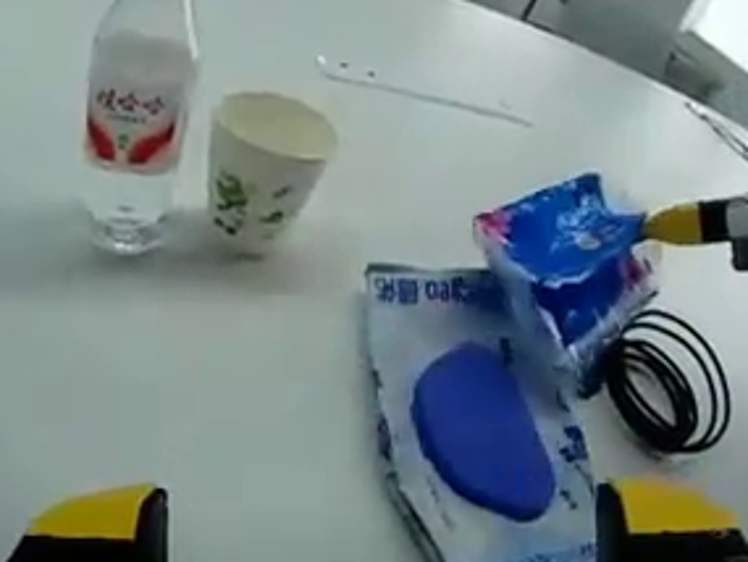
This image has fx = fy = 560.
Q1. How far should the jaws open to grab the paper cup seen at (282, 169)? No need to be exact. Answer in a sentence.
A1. From the image, the width of the paper cup seen at (282, 169) is estimated at 60 mm.

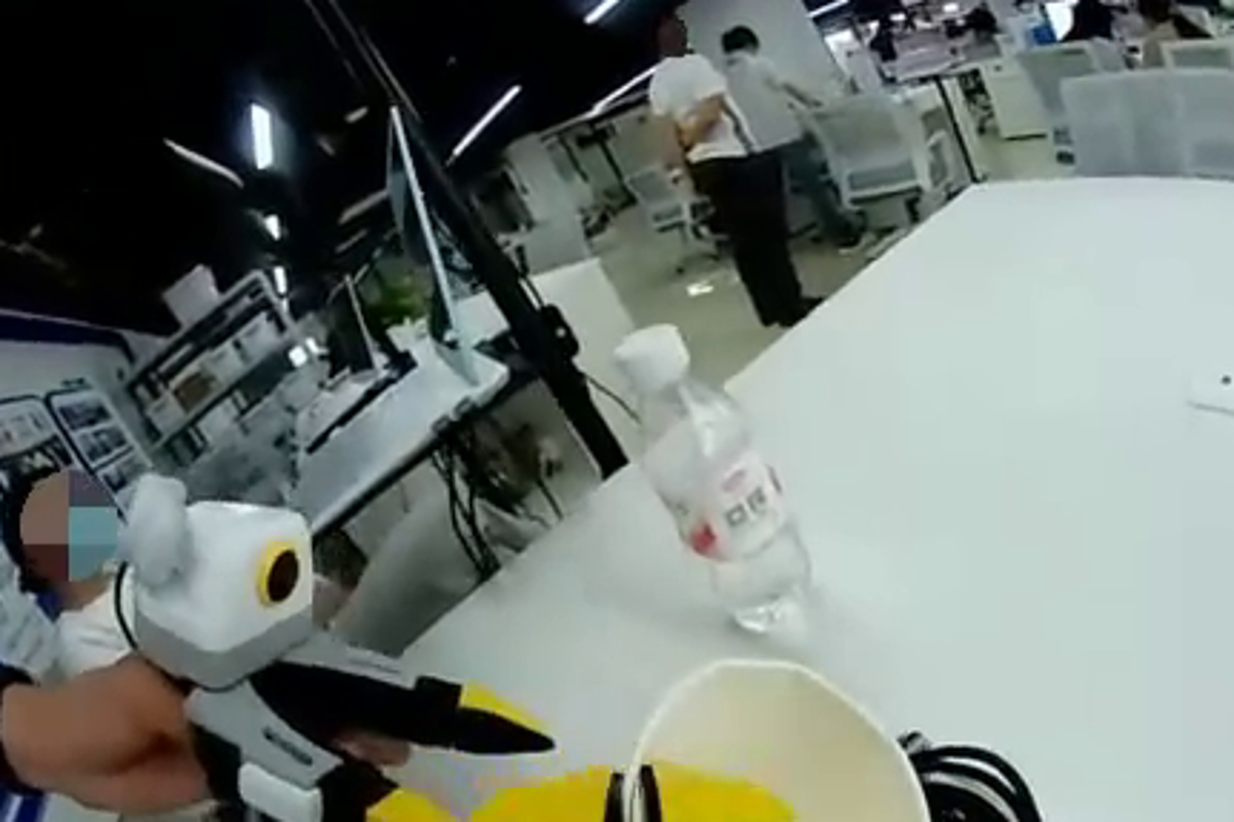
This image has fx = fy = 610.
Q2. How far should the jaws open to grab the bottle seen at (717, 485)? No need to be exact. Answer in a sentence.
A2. From the image, the width of the bottle seen at (717, 485) is estimated at 50 mm.

